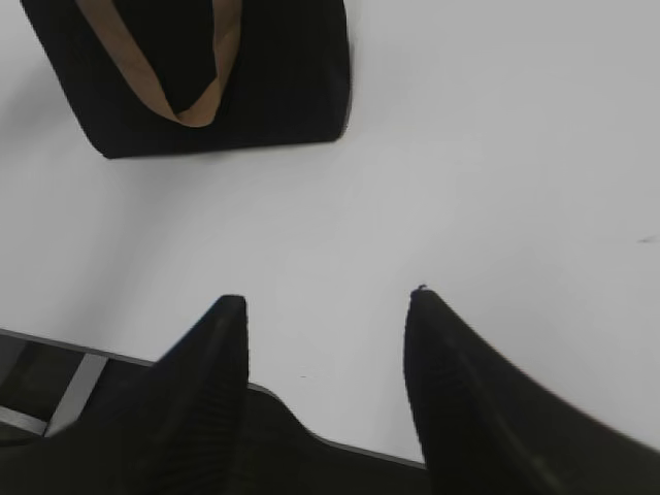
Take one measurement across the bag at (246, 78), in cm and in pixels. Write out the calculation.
Physical size ≈ 24.0 cm
Endpoints: (59, 78), (349, 78)
Size in pixels = 349 − 59 = 290 px
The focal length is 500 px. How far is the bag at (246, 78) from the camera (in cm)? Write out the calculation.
Depth = focal length × physical size ÷ size in pixels = 500 × 24.0 ÷ 290 = 41.4 cm
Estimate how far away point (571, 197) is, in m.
0.367
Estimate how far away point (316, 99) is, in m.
0.419
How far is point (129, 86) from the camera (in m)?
0.414
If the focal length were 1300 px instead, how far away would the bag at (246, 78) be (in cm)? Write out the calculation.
Depth = focal length × physical size ÷ size in pixels = 1300 × 24.0 ÷ 290 = 107.6 cm
